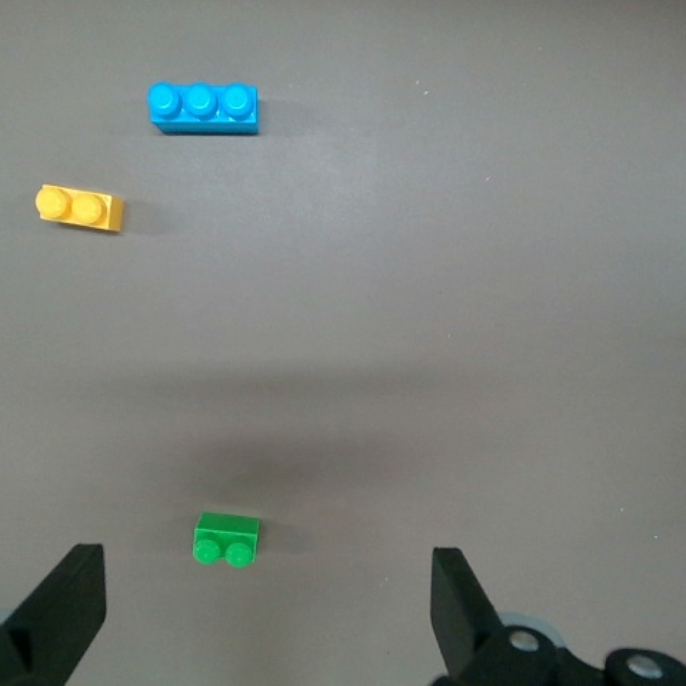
How far forward, along the gripper's axis, is the green brick from the tips of the jaws?
1) 382 mm
2) 250 mm
Answer:
1) 382 mm
how far left-right is the yellow block relative to the hand
1) 189 mm right
2) 189 mm left
Answer:
2) 189 mm left
In order to align with the green brick, should the arm translate left or right?
1) right
2) left
Answer:
2) left
up or down in the picture so the gripper points at the yellow block
1) up
2) down
Answer:
1) up
